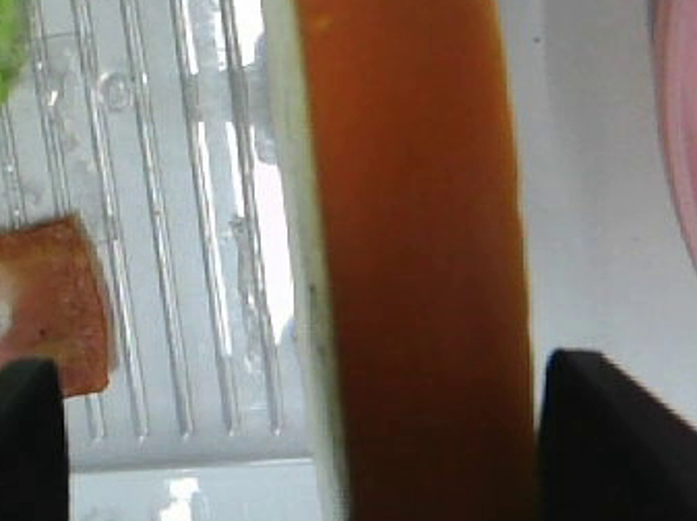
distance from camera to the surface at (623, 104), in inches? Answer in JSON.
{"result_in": 8.7}
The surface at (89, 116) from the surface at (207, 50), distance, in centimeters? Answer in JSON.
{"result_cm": 3.1}
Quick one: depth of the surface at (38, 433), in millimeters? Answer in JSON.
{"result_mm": 107}
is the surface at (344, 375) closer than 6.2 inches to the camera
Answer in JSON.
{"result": true}
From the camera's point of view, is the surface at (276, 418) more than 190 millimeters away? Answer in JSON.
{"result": true}
